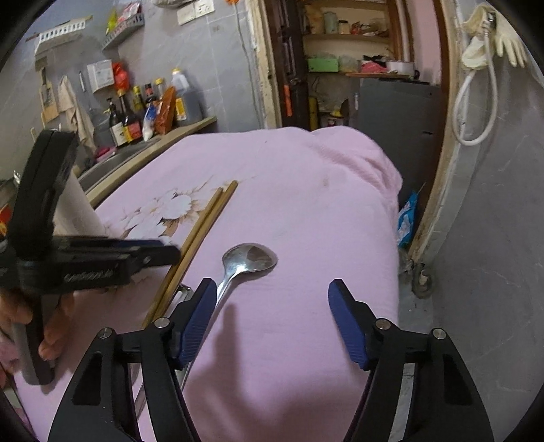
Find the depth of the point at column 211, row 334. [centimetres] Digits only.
12.6
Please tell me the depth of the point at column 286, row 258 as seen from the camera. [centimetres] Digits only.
16.8
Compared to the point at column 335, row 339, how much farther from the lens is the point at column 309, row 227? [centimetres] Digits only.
7.8
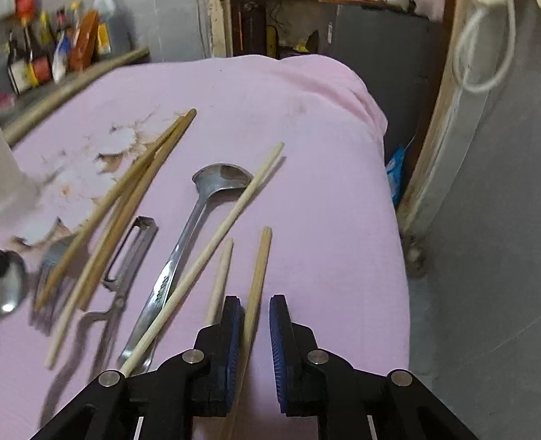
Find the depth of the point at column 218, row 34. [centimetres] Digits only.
64.8
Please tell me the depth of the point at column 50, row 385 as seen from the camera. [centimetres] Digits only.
8.7
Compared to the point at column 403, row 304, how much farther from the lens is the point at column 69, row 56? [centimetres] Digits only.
40.6
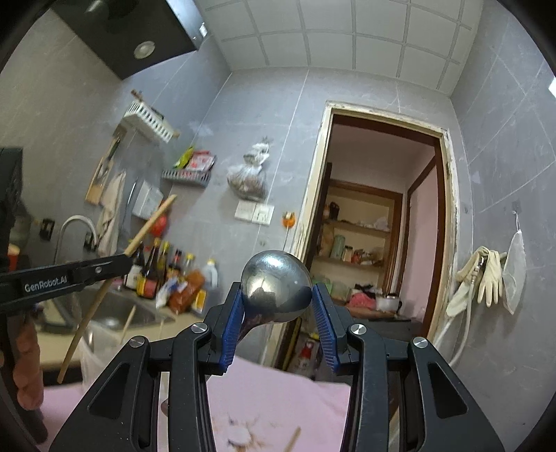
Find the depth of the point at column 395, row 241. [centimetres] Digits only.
191.4
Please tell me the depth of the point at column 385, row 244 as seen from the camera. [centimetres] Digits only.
204.4
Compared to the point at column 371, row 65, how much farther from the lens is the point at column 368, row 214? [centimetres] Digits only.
123.1
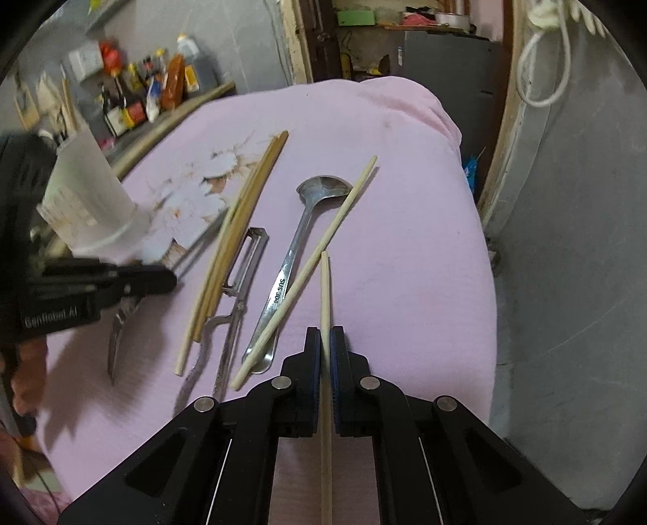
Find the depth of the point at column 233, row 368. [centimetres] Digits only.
12.0
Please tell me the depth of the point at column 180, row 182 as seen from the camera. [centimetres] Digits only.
24.3
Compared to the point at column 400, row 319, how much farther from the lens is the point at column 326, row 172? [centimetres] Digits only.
8.0
